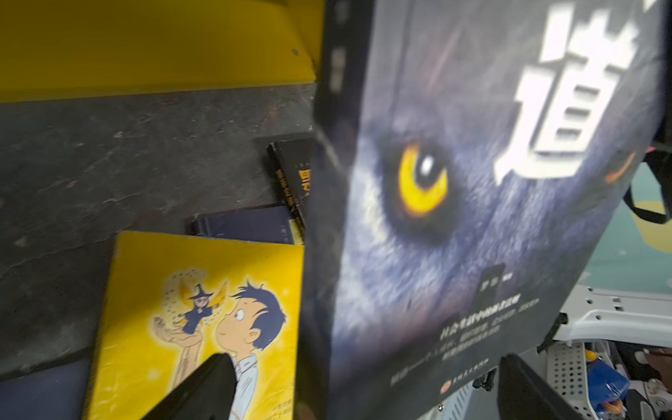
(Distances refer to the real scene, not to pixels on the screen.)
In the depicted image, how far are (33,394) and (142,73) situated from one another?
214 mm

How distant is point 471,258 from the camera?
0.086 m

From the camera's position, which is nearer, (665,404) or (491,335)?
(491,335)

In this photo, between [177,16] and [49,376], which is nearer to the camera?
[49,376]

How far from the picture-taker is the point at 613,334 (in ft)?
1.117

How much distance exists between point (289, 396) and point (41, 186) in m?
0.219

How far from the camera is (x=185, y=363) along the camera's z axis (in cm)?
21.1

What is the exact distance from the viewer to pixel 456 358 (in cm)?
11.1

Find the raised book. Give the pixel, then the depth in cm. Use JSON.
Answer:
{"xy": [463, 221], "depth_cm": 7.6}

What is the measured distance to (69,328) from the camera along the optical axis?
200 mm

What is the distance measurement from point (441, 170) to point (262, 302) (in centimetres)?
22.1

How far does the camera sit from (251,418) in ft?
0.739

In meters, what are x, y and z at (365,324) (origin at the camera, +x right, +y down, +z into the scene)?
(0.008, 0.026, 0.072)

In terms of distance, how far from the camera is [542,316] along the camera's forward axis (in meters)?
0.139

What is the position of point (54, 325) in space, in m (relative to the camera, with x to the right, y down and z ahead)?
(-0.166, 0.064, 0.196)

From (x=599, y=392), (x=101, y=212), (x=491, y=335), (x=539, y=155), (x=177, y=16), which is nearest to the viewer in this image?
(x=539, y=155)

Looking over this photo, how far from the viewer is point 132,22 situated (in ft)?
0.872

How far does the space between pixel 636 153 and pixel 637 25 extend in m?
0.058
